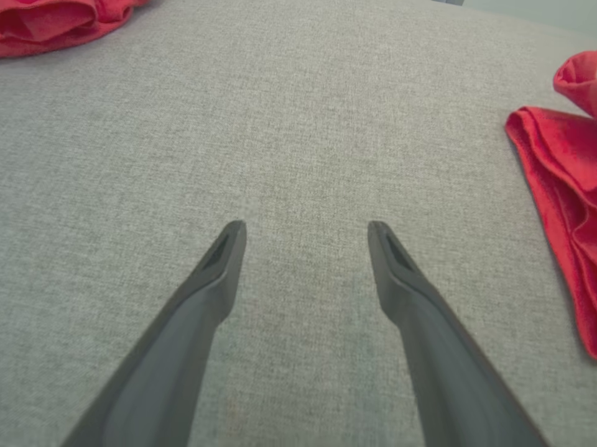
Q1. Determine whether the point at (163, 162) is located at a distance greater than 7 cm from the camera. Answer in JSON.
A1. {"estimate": true}

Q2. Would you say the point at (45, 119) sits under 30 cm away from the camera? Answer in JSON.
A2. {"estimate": true}

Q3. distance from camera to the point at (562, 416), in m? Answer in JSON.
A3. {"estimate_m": 0.113}

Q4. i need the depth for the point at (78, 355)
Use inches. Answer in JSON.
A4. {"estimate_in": 4.3}

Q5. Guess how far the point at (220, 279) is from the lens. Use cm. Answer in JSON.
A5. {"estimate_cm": 8.1}

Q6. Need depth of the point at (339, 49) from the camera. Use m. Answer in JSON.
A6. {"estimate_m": 0.221}

